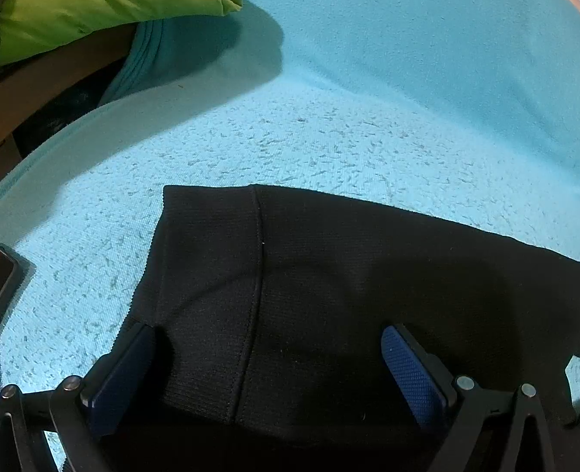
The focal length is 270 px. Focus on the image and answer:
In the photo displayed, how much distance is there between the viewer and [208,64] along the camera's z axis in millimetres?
377

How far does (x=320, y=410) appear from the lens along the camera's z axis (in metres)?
0.088

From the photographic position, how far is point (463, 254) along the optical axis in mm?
147

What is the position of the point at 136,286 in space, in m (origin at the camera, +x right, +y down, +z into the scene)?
(-0.078, 0.025, 0.118)

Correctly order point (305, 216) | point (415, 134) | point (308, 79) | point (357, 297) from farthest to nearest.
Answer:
point (308, 79) → point (415, 134) → point (305, 216) → point (357, 297)

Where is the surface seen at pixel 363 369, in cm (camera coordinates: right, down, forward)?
(3.2, 5.6, 10.1)

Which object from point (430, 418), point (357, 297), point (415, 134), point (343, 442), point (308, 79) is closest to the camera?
point (430, 418)

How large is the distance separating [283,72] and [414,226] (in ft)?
1.154

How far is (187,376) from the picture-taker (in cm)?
9.1

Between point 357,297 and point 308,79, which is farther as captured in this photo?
point 308,79

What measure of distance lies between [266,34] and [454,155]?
33.2 centimetres

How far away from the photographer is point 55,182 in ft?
0.558

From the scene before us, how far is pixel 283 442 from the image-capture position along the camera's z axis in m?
0.077

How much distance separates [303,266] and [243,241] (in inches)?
1.32

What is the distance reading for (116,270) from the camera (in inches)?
4.86

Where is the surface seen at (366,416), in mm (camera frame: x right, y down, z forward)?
(33, 72, 86)

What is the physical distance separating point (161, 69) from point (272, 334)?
0.483 m

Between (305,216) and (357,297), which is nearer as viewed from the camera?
(357,297)

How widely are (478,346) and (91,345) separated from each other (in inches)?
7.82

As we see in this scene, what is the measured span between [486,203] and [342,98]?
234 mm

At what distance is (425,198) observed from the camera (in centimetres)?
19.4

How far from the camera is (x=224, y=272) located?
0.409 ft

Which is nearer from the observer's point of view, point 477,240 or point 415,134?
point 477,240
